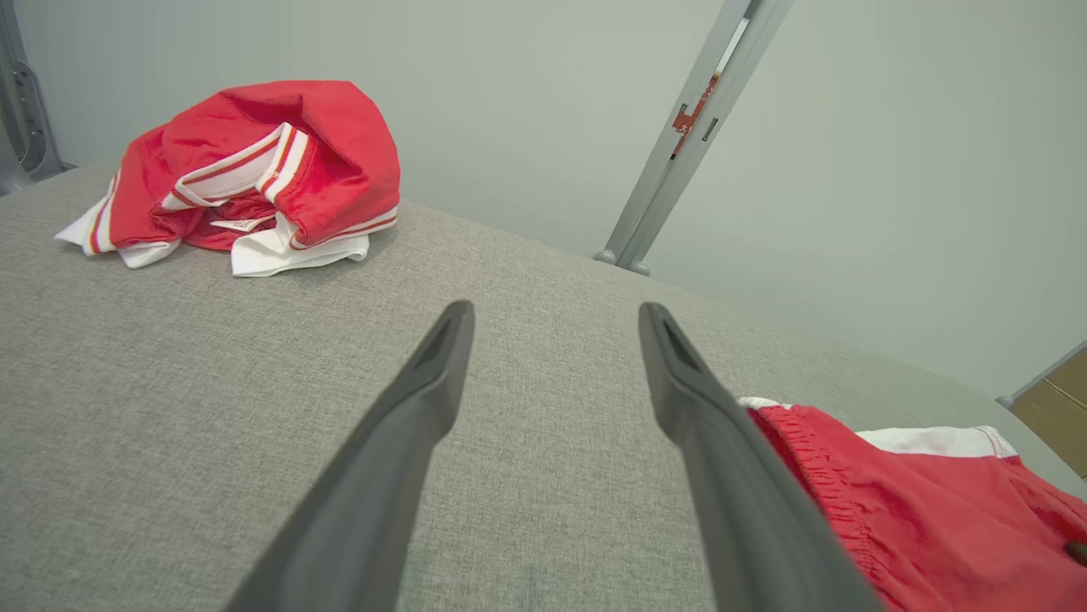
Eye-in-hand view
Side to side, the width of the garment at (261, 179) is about 18.1 cm.
